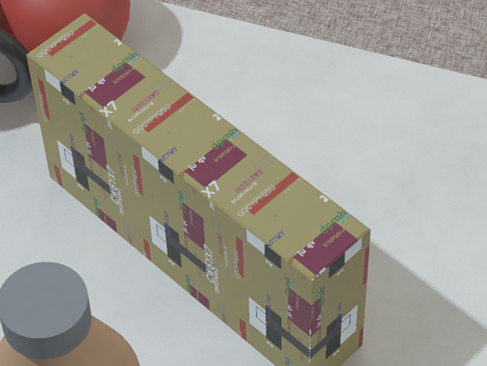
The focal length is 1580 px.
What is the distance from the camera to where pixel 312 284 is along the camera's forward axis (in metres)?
0.63

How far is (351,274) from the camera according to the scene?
2.161 feet

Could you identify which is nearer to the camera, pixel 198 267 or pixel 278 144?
pixel 198 267

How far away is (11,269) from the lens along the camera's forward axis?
2.453ft

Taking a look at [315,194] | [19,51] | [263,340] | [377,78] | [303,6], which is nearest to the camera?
[315,194]

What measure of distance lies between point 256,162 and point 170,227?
61mm

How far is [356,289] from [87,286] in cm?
13.9

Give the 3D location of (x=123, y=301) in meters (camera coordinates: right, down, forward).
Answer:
(-0.056, 0.055, 0.736)

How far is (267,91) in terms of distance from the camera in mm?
812

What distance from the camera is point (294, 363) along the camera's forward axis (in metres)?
0.69

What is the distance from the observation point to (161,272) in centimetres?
74.5

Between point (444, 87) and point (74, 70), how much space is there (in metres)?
0.21

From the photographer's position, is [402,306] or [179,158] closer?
[179,158]

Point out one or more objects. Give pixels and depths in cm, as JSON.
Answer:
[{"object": "box", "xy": [201, 199], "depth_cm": 66.3}]

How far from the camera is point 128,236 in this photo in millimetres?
750

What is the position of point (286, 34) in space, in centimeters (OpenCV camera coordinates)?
(2.3, -7.8, 83.5)

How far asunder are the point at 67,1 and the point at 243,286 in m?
0.18

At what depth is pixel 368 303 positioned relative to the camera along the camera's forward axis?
73.2cm
